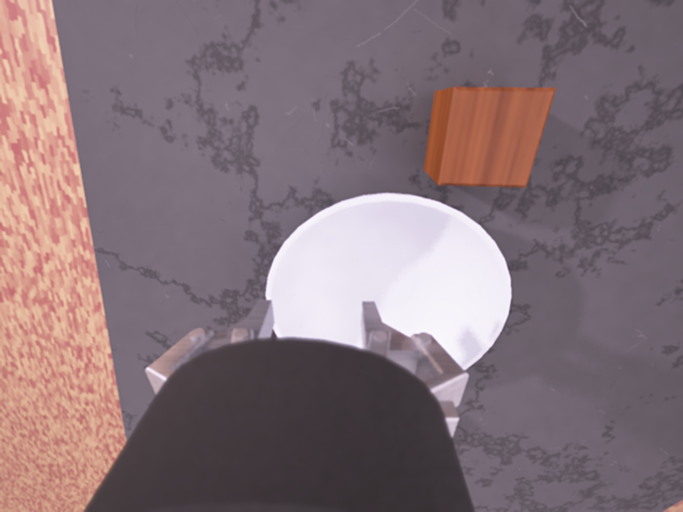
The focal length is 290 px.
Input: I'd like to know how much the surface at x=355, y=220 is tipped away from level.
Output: ~39°.
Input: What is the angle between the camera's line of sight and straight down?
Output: ~28°.
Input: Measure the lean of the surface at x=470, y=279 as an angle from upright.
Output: ~39°.
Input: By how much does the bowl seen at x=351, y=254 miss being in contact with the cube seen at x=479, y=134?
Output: ~0.008 meters.
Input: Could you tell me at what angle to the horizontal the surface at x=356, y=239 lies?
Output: ~5°.
